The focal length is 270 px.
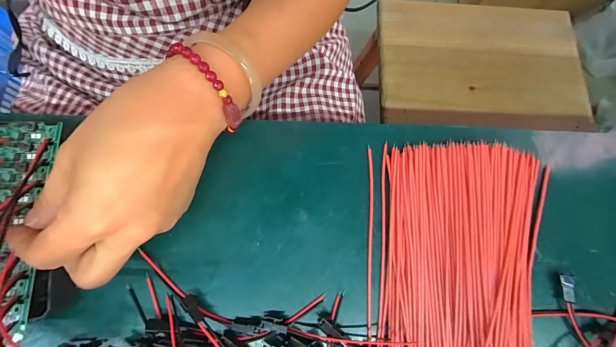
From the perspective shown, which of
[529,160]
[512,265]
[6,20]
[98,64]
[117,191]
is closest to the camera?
[117,191]

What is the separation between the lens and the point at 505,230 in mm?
183

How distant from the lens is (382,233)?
196mm

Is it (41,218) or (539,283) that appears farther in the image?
(539,283)

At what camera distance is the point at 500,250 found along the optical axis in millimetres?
180

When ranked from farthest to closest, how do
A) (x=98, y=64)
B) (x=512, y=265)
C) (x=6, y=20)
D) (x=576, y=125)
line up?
(x=6, y=20) > (x=576, y=125) > (x=98, y=64) > (x=512, y=265)

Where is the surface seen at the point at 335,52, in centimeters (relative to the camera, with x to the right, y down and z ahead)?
(3.4, -15.1, 34.0)

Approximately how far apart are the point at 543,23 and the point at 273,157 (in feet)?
1.942

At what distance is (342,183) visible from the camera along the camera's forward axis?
201 mm

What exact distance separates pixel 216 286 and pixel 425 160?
0.176 metres

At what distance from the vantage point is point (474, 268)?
180mm

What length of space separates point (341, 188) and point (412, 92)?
0.336 meters

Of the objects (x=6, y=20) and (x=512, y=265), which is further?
(x=6, y=20)

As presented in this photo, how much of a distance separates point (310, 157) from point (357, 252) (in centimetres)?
7.8

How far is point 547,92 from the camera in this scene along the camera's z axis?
0.459m

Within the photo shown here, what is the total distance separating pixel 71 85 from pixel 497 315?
467 mm

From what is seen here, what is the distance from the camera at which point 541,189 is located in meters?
0.203

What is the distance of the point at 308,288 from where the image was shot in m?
0.190

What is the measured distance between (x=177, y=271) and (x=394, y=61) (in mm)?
468

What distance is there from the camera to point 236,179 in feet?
0.678

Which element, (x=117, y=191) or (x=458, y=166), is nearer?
(x=117, y=191)

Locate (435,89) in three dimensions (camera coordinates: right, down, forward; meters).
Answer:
(0.224, -0.147, 0.475)

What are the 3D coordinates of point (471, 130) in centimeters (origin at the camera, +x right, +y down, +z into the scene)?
(12.2, -3.2, 20.3)
